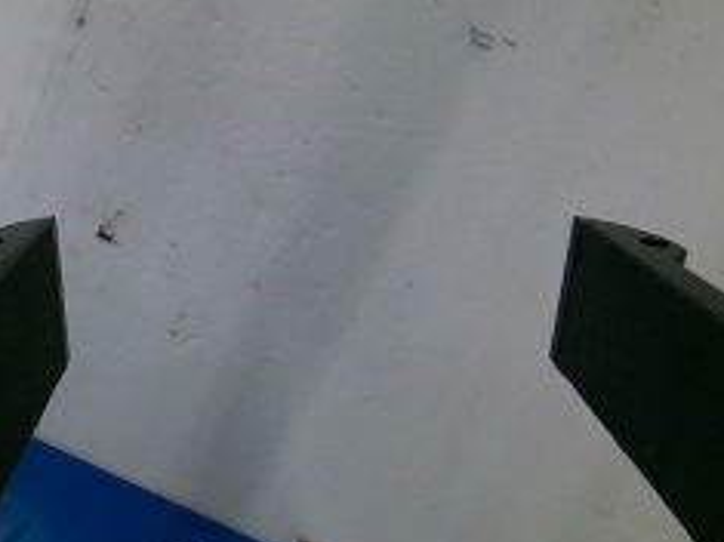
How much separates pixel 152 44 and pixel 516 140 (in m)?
0.128

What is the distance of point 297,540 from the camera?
0.247 meters

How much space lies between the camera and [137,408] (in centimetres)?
23.8

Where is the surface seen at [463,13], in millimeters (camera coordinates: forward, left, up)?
(226, -33, 85)

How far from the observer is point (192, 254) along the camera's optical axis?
9.14 inches

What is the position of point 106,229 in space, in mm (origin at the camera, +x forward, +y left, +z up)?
(230, 92, 15)

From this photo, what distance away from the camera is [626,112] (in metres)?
0.233

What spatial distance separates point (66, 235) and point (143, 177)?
0.036 meters

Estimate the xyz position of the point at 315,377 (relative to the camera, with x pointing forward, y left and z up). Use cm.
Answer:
(24.0, 1.7, -3.8)

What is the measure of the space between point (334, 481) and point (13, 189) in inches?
6.21

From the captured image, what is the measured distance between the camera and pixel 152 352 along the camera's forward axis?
23.6 centimetres

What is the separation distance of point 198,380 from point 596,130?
0.526 ft

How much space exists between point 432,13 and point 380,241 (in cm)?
7.8

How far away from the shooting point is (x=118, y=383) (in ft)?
0.778

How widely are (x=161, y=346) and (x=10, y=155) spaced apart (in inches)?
3.50

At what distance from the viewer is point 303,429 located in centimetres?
24.2

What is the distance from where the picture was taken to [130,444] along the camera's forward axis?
0.240 meters

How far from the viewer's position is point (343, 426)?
9.54 inches
